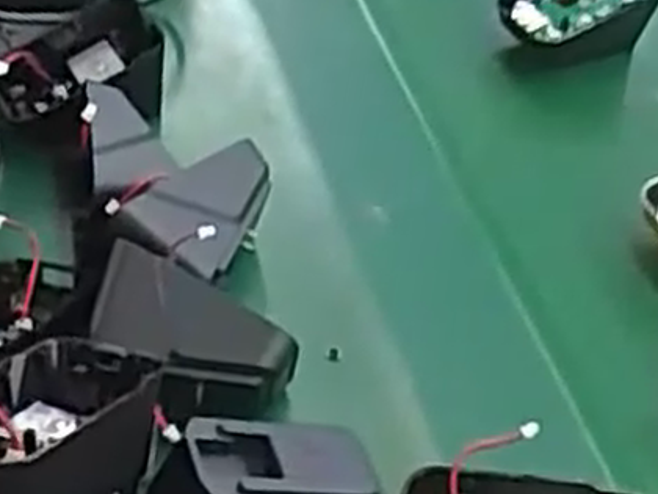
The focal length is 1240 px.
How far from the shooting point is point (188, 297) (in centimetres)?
39.4

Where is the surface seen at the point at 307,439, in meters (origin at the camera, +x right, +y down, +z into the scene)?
(-0.007, 0.059, 0.380)

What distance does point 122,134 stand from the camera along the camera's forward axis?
44.5 cm

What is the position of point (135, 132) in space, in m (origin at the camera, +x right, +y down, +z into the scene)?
(-0.071, -0.042, 0.452)

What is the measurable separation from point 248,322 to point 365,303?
3.39 inches

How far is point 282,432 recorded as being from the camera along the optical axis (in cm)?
37.4

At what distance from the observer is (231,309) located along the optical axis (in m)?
0.392

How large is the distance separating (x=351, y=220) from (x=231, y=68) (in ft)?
0.324

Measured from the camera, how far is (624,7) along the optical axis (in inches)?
22.85

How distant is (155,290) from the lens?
0.392 m

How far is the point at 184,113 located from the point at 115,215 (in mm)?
118

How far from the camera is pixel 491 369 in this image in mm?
446

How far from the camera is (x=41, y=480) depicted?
1.104 feet

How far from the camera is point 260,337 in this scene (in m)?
0.386

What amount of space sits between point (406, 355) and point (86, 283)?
4.73 inches

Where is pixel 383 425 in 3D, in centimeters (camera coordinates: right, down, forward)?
(1.8, 6.2, 44.0)
